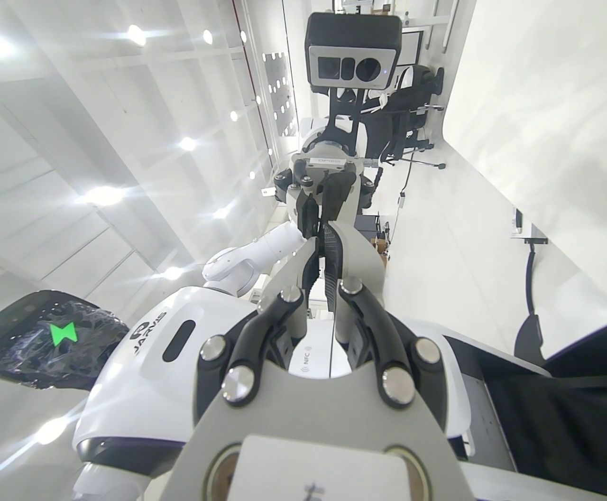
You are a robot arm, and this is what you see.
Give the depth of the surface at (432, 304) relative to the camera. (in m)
2.22 m.
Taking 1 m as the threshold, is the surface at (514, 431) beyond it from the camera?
No.
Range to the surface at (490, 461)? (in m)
0.43 m.
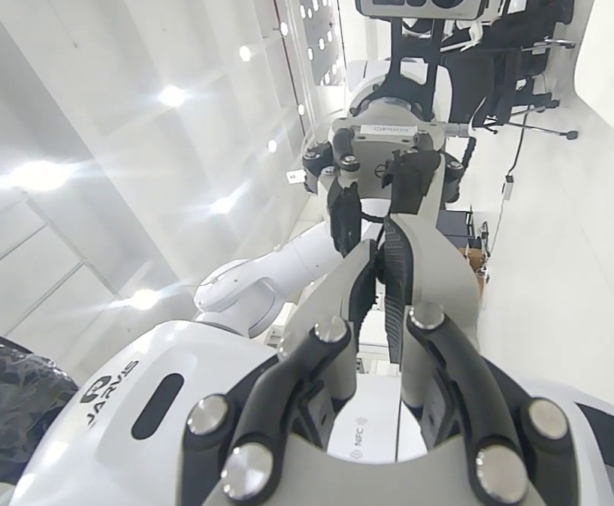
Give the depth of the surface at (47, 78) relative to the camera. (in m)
4.00 m.
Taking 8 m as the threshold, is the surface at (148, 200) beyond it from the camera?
No.
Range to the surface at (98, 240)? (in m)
4.62 m.
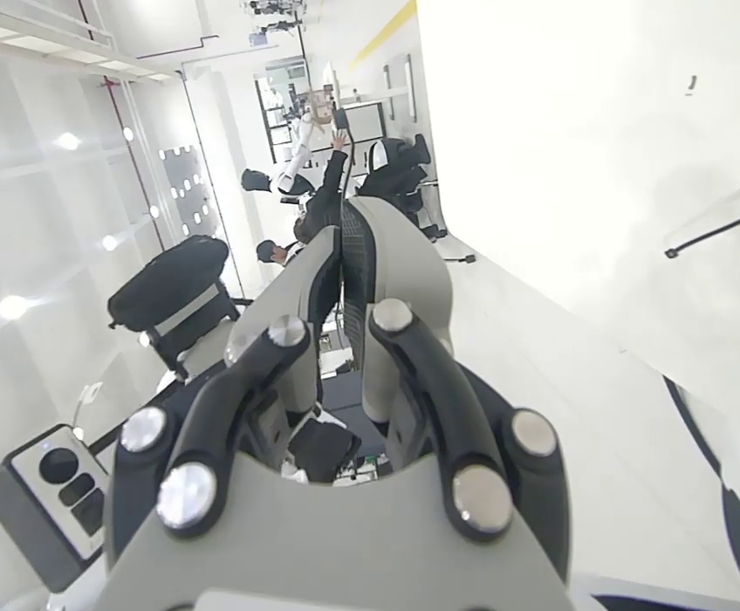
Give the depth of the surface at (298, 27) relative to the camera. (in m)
5.67 m.
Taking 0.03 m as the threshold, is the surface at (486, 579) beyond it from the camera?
Yes.
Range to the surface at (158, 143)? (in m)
6.36 m.
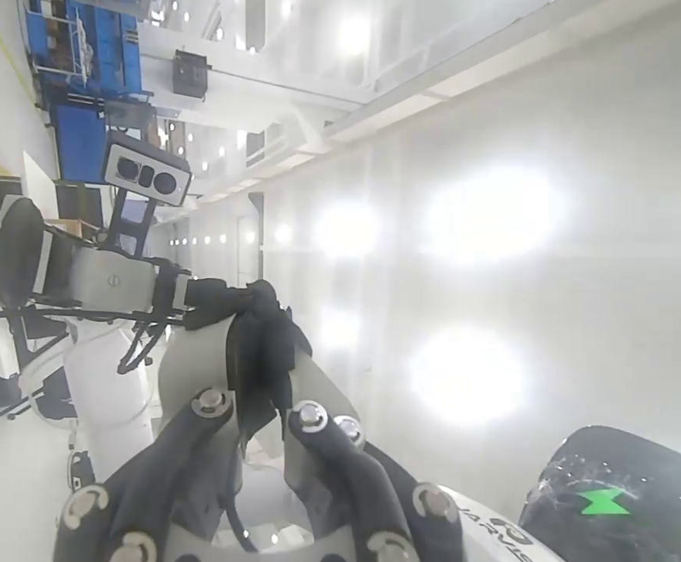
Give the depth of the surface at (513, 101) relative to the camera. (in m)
4.53 m.
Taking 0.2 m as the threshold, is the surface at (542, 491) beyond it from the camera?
Yes.
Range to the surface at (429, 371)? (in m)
4.93 m.
